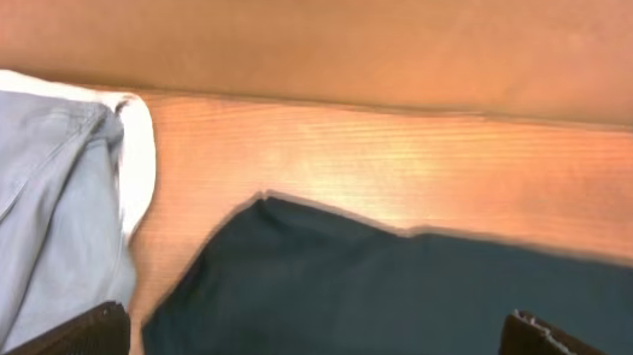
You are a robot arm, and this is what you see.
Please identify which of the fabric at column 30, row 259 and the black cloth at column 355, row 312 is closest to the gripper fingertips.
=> fabric
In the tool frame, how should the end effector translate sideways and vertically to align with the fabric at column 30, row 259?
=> 196 mm left, then 90 mm down
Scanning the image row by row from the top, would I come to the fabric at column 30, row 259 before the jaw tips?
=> yes
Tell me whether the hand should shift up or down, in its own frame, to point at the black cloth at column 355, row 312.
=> down
